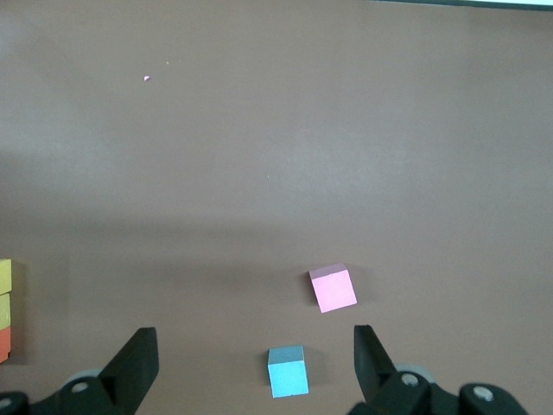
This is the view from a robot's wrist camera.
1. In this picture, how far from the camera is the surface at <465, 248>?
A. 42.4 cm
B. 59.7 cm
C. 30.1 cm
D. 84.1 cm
B.
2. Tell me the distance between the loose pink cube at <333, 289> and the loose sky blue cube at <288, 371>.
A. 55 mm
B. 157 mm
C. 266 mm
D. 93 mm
B.
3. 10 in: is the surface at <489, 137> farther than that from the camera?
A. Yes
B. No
A.
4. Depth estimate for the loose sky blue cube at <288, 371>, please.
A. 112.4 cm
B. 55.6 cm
B.
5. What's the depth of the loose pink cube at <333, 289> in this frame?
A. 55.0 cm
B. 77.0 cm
A.
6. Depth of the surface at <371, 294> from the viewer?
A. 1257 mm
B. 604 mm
B.
